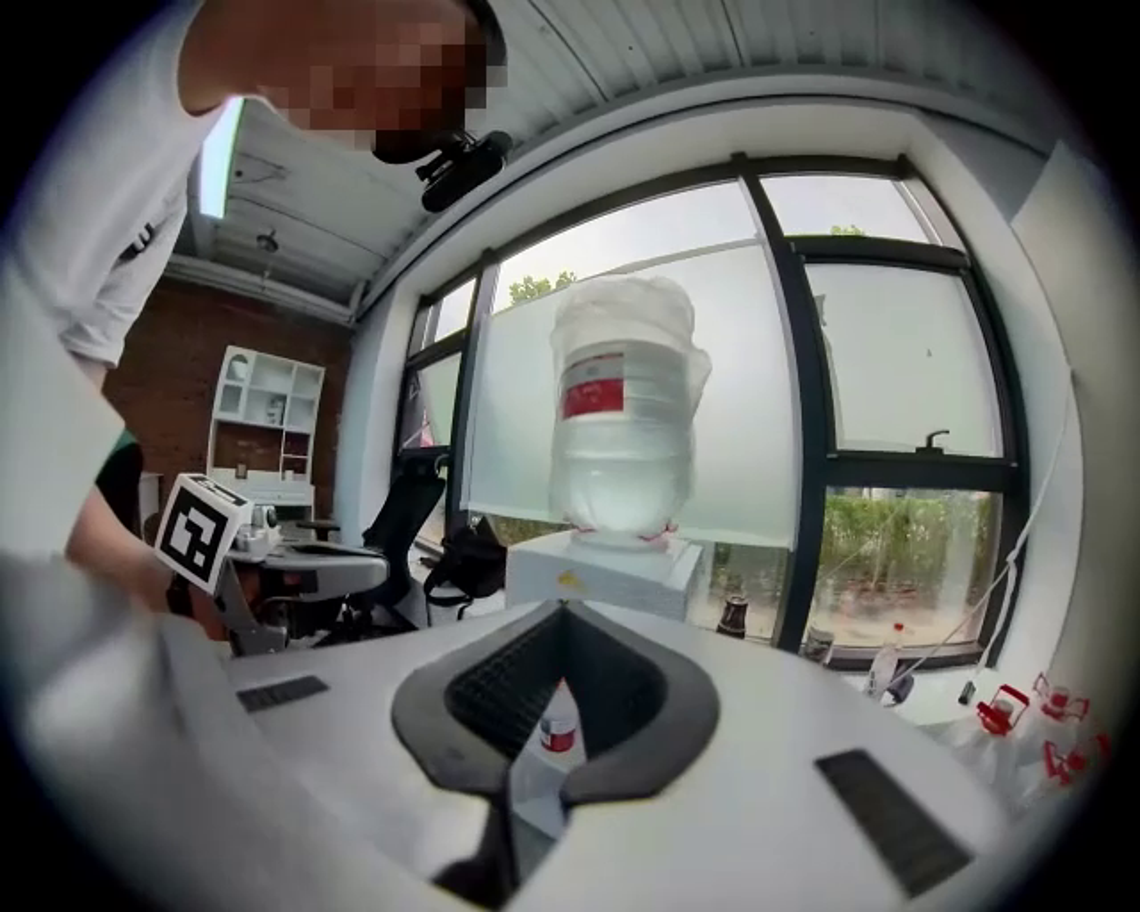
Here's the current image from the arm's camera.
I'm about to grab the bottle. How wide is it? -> 229 mm
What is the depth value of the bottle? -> 389 mm
